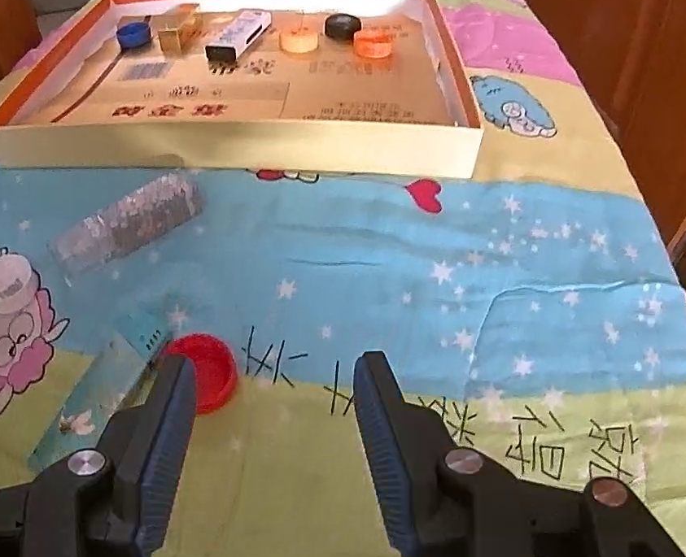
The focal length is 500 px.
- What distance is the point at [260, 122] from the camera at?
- The depth is 24.0 centimeters.
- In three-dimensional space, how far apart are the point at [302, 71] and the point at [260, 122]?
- That's roughly 10.9 centimeters.
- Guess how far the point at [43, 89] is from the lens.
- Around 29.9 centimeters.
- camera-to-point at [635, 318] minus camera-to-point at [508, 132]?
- Looks like -8.4 centimeters.
